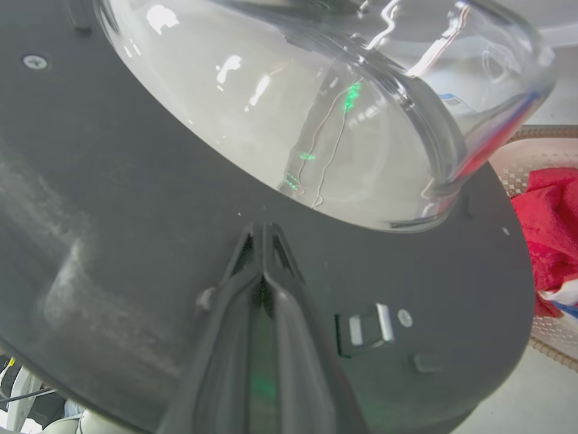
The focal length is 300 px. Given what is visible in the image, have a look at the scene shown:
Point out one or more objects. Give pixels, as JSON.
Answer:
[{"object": "clear glass bowl", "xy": [296, 108]}, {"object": "latch", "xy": [365, 325]}]

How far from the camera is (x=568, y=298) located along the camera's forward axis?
0.36 metres

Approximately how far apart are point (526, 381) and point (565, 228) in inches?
9.17

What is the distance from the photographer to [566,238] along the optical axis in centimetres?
37.6

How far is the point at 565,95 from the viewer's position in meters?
0.39

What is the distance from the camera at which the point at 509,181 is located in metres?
0.47

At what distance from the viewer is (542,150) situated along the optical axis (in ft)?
1.38

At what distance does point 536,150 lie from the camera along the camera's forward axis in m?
0.42

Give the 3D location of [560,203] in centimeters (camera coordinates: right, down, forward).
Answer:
(34.1, -1.7, 39.9)

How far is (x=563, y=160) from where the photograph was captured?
1.348 feet

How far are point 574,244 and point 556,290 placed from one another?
0.06m

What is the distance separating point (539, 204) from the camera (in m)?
0.41

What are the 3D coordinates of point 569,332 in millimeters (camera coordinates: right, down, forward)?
(338, 139, 379)
